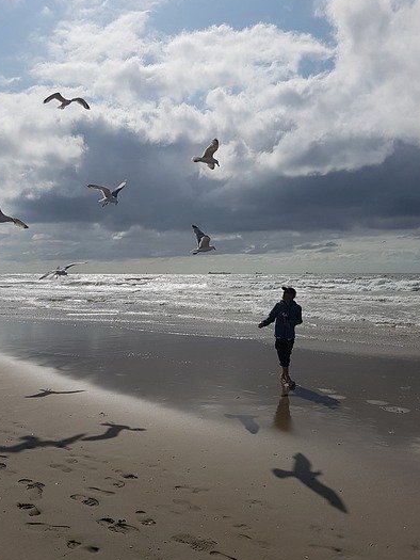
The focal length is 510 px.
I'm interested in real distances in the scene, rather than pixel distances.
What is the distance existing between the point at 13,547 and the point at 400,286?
51.2m

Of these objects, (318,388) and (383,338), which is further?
(383,338)

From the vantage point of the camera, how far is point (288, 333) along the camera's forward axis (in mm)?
10292

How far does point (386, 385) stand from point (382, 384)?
11 cm

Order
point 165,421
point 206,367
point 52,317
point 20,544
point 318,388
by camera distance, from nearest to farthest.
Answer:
point 20,544
point 165,421
point 318,388
point 206,367
point 52,317

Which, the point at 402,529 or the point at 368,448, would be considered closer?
the point at 402,529

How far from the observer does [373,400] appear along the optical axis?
354 inches

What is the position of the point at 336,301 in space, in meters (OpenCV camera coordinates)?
(8.15, 1.41, 32.94)

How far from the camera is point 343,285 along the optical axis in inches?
2150

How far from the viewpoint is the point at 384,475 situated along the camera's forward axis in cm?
564

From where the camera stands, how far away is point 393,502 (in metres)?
4.93

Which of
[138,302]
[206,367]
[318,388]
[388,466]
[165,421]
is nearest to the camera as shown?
[388,466]

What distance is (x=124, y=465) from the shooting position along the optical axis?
5.76m

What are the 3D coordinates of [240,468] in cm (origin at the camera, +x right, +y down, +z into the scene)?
(35, 216, 576)

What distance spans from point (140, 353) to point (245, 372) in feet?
12.2

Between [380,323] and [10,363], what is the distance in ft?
46.9

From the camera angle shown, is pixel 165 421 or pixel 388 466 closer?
pixel 388 466

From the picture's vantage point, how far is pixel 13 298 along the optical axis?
1550 inches

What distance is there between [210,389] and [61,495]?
5038 millimetres

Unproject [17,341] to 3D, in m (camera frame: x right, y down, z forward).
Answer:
(-6.17, 2.00, 16.27)

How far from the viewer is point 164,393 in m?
9.51

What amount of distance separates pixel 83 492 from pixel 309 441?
3.15 metres

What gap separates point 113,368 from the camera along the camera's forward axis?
11.9 metres
